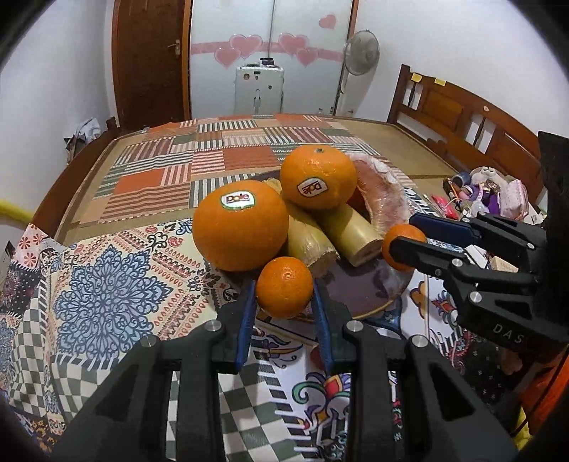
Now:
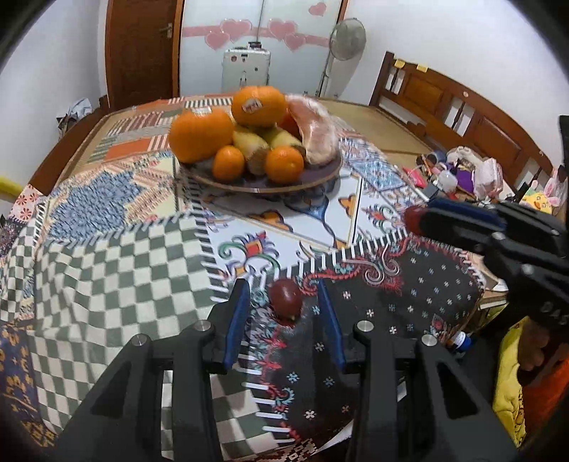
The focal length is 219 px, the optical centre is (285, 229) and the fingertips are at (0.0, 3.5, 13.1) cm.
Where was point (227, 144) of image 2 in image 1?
[282, 249]
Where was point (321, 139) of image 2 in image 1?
[393, 217]
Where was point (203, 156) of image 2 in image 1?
[248, 267]
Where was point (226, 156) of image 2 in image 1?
[285, 279]
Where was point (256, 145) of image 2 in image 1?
[320, 249]
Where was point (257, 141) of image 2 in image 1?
[321, 244]
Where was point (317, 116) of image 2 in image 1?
[387, 184]
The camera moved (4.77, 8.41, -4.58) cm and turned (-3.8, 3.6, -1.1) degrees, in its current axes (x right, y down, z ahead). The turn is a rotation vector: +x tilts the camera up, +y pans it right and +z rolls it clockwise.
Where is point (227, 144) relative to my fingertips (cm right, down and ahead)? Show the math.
Same point in image 1: (282, 249)
Lens distortion: too large to triangulate
Estimated depth ≈ 20.1 cm
Right of the camera ≈ -5.7 cm
Down from the camera ≈ -8.4 cm
Offset = (right, down, depth) - fingertips = (-5.7, -8.4, 20.1) - (0.0, 3.5, 13.1) = (-5.7, -11.9, 7.0) cm
Between the fingers? no
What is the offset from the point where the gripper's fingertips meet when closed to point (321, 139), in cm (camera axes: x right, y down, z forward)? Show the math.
Same point in image 1: (393, 217)
Lens distortion: too large to triangulate
Estimated depth ≈ 23.9 cm
Right of the camera ≈ 4.2 cm
Down from the camera ≈ -10.5 cm
Offset = (right, down, depth) - fingertips = (4.2, -10.5, 23.9) - (0.0, 3.5, 13.1) = (4.2, -14.0, 10.8) cm
Between the fingers? no
